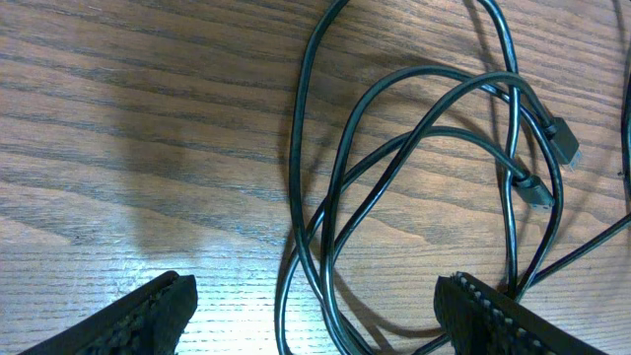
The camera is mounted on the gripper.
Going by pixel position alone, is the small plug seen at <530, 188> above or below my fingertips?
above
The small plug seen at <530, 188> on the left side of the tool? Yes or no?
no
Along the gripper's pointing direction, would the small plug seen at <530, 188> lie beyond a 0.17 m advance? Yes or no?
no
